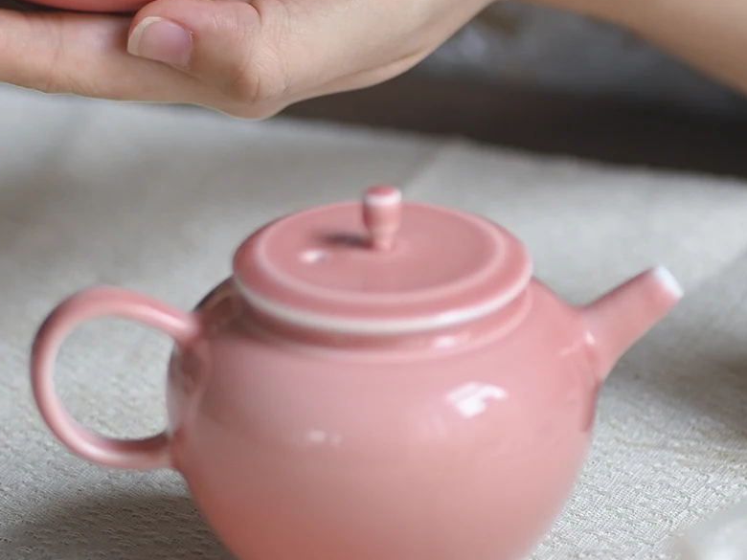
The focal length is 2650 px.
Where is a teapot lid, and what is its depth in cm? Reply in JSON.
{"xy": [380, 266], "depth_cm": 49.5}
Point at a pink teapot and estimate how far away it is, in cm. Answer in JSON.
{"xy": [371, 411], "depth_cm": 48.2}
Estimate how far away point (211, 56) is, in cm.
56.0
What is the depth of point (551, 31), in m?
0.847
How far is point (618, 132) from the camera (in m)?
0.767
